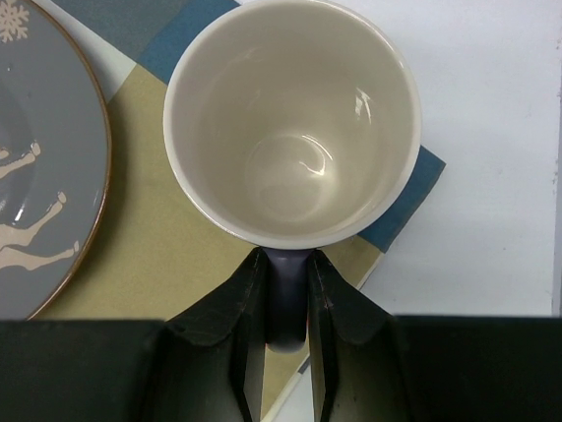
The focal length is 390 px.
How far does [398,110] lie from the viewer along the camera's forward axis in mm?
127

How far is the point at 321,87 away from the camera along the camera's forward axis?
14.8 cm

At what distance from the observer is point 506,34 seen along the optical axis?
24.3 centimetres

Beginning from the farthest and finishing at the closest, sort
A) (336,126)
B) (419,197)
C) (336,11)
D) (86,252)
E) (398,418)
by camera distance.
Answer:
(419,197) > (86,252) > (336,126) > (336,11) > (398,418)

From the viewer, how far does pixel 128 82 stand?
0.730ft

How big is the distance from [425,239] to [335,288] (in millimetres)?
153

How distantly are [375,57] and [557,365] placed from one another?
0.376 ft

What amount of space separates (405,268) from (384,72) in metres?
0.138

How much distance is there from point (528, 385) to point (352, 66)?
12.4 cm

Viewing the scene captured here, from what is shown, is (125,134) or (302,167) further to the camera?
(125,134)

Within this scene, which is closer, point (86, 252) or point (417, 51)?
point (86, 252)

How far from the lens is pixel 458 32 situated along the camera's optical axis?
0.791 feet

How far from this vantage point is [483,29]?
0.242 m

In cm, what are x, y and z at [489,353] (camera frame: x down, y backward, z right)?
(1.2, -3.1, 1.7)

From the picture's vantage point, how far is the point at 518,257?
237 mm

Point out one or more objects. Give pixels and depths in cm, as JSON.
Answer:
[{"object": "upright mug", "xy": [290, 125], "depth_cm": 16.7}]

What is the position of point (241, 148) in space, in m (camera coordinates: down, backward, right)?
(-0.026, -0.160, -0.016)

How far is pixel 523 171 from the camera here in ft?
0.785
